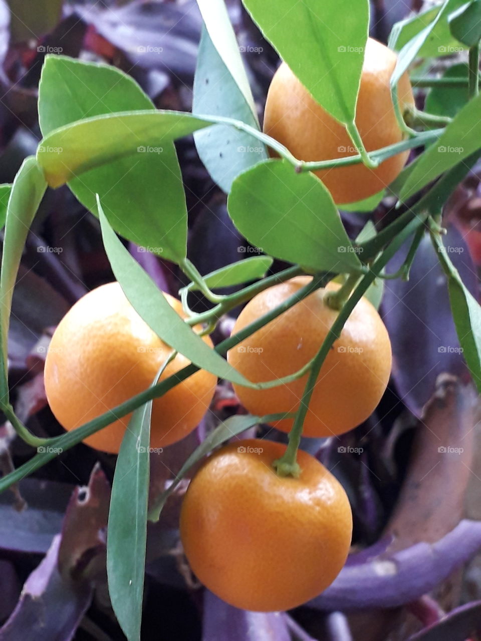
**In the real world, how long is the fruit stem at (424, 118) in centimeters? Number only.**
1.2

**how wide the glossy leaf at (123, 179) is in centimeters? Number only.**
2.5

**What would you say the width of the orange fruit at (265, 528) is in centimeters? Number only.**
3.9

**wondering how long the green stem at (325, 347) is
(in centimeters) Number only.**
6.7

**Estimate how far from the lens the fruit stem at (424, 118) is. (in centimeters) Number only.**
18.2

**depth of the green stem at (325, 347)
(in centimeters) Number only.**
16.6

